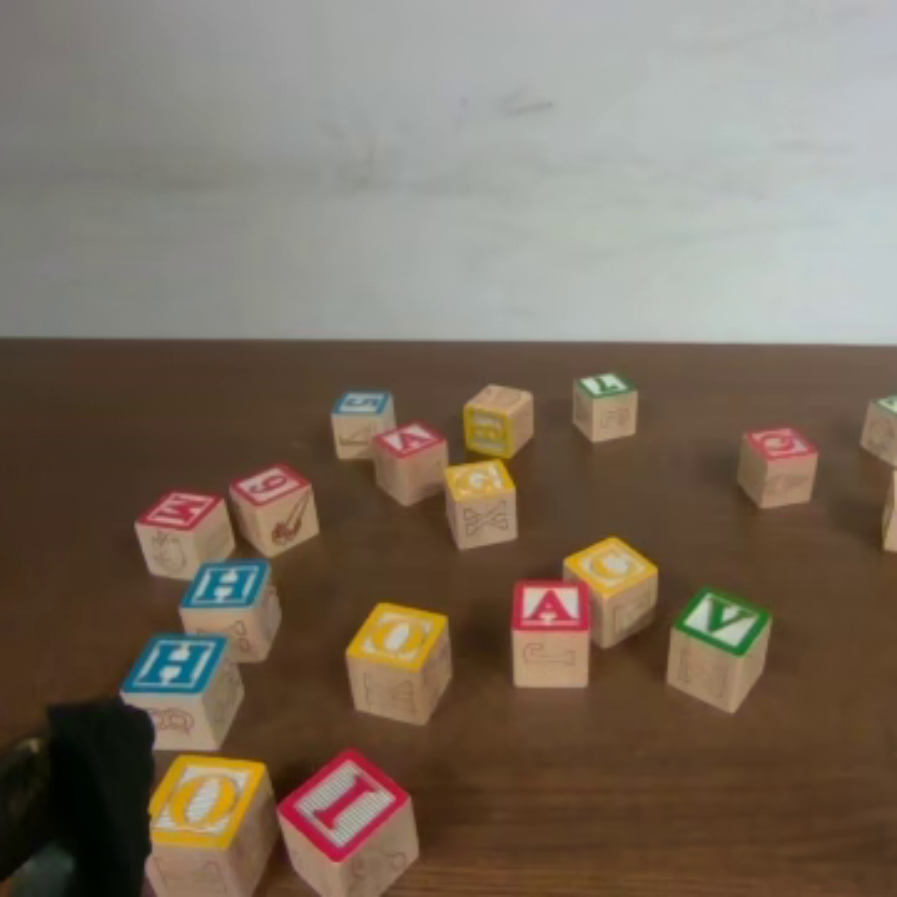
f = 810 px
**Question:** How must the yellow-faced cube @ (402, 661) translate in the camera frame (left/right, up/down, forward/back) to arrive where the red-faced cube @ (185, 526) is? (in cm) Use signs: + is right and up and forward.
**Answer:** -11.3, +4.2, +7.5

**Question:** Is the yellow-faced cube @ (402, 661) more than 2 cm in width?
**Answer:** Yes.

